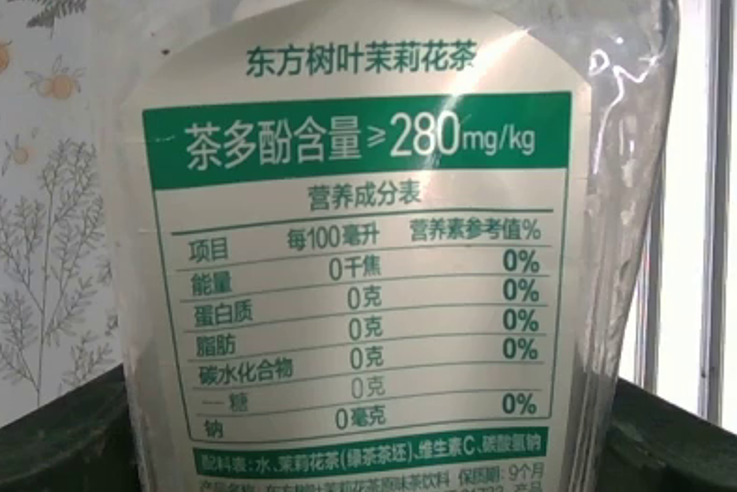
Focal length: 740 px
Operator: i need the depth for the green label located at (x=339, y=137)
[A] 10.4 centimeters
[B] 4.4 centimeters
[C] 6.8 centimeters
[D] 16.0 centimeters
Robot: C
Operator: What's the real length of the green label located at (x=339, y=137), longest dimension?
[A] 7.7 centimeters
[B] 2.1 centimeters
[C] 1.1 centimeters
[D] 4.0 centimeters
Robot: D
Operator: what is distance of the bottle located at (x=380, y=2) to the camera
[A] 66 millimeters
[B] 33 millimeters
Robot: A
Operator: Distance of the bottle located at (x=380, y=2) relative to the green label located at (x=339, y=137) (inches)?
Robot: 0.5 inches
